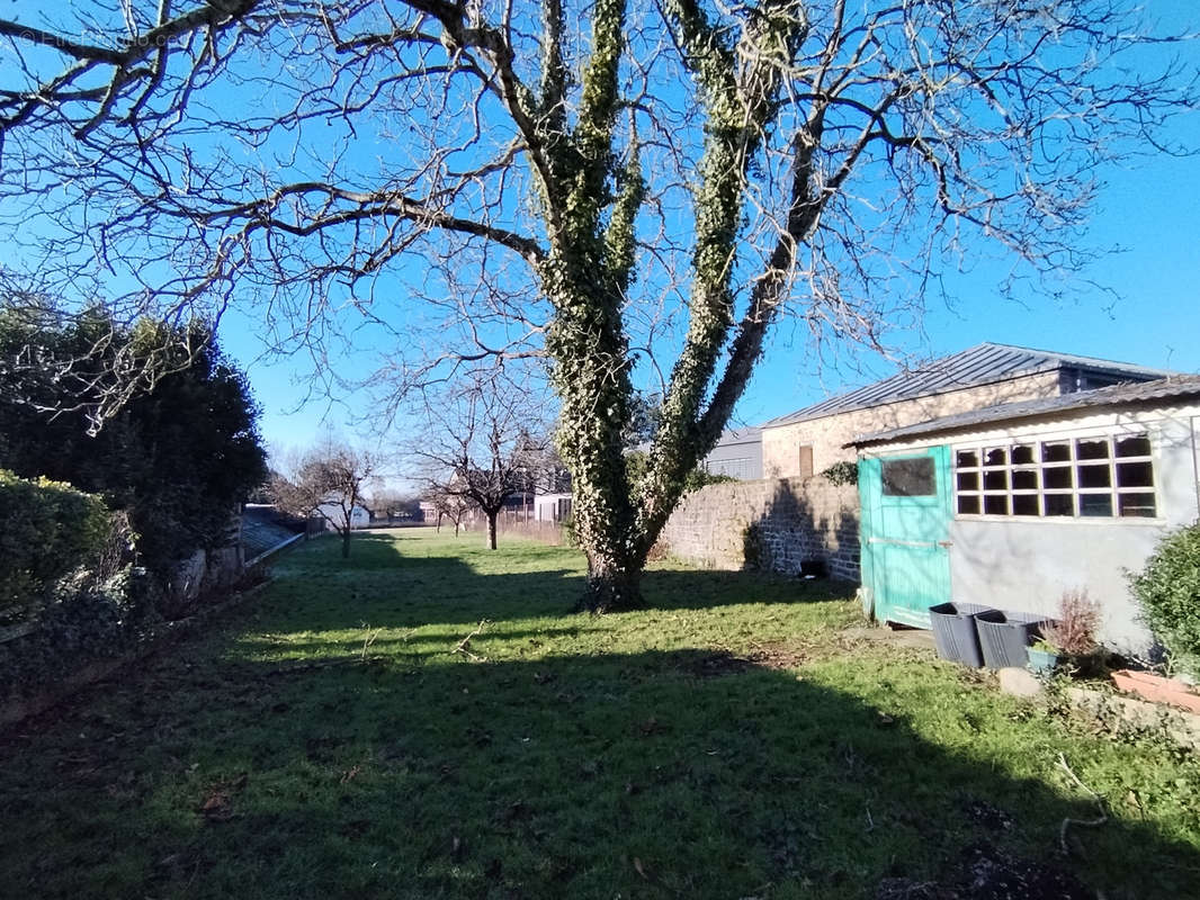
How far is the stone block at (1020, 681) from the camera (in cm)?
520.7
